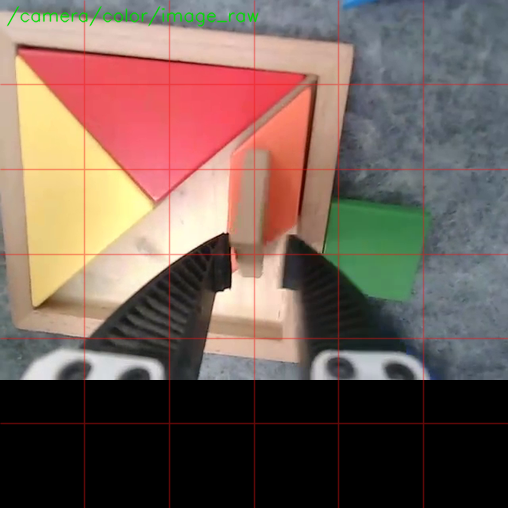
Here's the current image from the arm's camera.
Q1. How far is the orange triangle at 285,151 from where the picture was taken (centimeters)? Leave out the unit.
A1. 12.3

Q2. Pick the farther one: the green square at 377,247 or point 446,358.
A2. point 446,358

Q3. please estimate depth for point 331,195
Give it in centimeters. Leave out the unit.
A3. 13.3

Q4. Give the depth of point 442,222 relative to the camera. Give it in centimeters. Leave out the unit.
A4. 13.5

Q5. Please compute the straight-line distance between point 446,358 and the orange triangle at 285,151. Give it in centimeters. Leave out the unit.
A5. 11.3

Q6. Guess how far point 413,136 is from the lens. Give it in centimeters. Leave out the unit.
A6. 12.7

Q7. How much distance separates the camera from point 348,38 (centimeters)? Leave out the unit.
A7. 12.1

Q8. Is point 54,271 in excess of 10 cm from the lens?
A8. Yes

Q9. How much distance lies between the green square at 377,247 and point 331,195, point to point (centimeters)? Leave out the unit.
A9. 2.4

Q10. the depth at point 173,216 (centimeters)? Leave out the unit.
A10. 14.1

